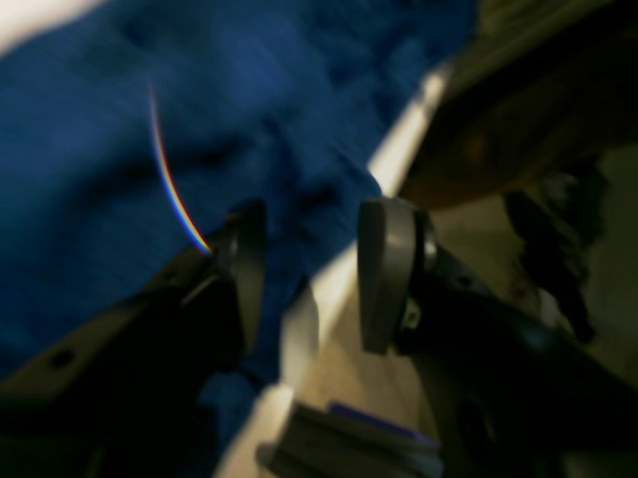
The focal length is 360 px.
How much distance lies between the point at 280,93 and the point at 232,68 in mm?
24

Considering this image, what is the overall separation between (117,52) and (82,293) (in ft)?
0.31

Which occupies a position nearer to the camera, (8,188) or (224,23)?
(8,188)

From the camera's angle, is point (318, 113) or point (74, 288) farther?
point (318, 113)

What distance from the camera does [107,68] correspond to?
141 mm

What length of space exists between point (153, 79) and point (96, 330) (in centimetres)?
12.1

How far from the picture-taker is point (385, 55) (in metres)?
0.22

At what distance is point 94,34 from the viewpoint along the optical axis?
0.14 metres

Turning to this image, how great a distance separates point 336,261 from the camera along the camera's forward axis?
17.8 cm

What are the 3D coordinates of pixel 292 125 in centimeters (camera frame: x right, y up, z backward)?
(-1.3, 5.6, -18.1)

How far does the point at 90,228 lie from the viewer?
5.24 inches

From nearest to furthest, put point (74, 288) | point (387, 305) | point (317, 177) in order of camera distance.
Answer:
point (387, 305) < point (74, 288) < point (317, 177)

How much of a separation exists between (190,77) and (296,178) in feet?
0.21

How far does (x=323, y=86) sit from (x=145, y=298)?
0.16m

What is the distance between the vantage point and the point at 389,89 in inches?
8.59

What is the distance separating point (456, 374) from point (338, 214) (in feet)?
0.37

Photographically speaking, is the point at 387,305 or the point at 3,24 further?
the point at 3,24

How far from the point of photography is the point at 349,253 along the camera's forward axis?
0.595 feet

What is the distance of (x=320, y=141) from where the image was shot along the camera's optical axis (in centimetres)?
18.7

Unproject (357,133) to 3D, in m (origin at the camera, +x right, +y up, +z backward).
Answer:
(0.022, 0.059, -0.203)

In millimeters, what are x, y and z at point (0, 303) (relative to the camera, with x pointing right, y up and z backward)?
(-102, -21, -116)

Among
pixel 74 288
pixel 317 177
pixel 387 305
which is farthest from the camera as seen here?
pixel 317 177

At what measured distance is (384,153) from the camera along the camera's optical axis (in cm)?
21.1
